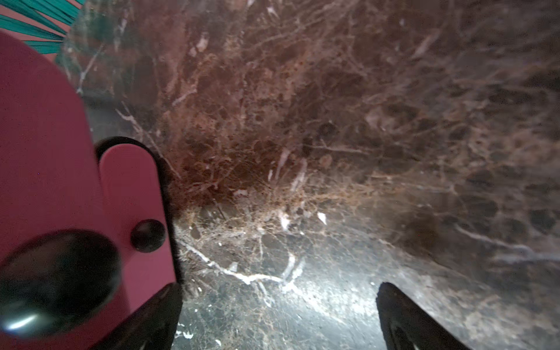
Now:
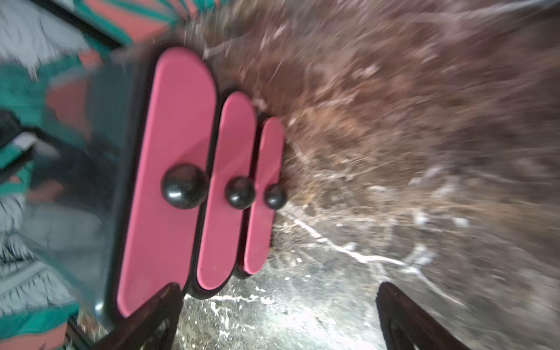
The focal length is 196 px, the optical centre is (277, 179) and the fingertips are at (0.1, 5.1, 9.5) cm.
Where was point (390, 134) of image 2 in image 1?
[237, 122]
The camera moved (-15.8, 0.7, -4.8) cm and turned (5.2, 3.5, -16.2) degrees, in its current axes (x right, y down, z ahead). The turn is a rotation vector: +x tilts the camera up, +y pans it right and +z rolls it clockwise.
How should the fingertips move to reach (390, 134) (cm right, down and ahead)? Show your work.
In image 1: (237, 122)
Lens distortion: small
Corrected for the turn = (237, 122) rotated by (-5.2, -3.5, 16.2) degrees = (241, 130)
Disparity in x = 241 - 390 = -149 px
Pixels from centre = 241 - 277 = -36 px
Depth = (focal length * move right - pixels from centre * move ahead) / disparity = (196 * (-15.8) - (-36) * (-4.8)) / (-149) = (-3096.8 - 172.8) / (-149) = -3269.6 / (-149) = 21.9 cm
Right of the camera: about 12.7 cm
Down from the camera: about -4.7 cm
Offset = (right, down, depth) - fingertips = (12.7, -4.7, 21.9) - (0.1, 5.1, 9.5) = (12.6, -9.8, 12.4) cm
Would closing now pinch that exact spot? no
